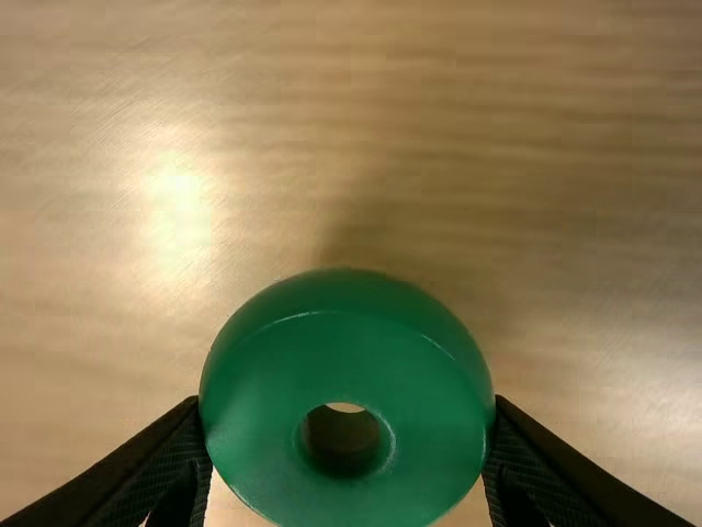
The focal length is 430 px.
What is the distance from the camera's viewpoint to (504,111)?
95 millimetres

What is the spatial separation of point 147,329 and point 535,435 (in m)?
0.11

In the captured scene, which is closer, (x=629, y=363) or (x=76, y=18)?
(x=76, y=18)

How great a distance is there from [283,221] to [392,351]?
52 mm

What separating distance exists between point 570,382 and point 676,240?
0.158 feet

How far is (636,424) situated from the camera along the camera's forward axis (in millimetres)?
129

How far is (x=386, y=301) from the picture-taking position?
0.253 feet

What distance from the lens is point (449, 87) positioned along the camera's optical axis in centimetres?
9.4

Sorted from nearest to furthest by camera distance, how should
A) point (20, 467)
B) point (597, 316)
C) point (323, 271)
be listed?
point (323, 271), point (597, 316), point (20, 467)

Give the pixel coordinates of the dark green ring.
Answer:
(347, 380)

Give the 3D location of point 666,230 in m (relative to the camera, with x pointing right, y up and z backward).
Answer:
(0.079, 0.009, -0.103)

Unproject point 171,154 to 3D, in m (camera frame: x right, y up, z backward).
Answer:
(-0.043, 0.028, -0.106)

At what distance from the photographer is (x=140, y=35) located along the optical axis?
0.312 ft

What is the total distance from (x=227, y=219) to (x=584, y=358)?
10.7cm

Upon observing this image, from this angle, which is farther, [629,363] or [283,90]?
[629,363]

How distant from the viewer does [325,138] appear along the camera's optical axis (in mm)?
101

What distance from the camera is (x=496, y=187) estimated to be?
0.10 meters

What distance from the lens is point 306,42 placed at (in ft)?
0.30
